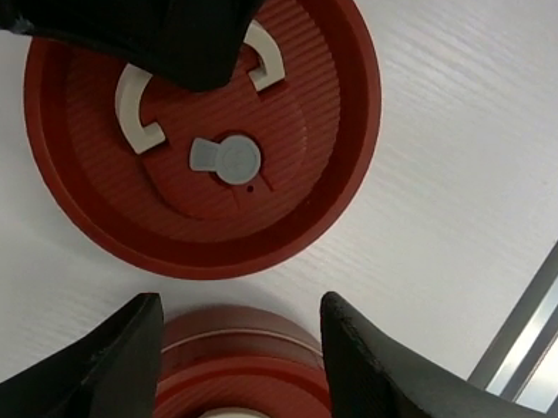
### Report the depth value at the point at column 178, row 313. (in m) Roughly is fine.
around 0.26 m

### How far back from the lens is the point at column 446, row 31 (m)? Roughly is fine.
around 0.26 m

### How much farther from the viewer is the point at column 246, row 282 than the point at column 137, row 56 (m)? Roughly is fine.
around 0.12 m

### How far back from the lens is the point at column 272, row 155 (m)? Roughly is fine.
around 0.19 m

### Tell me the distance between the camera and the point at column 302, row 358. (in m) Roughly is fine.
around 0.21 m

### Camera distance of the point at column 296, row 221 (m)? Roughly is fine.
around 0.19 m

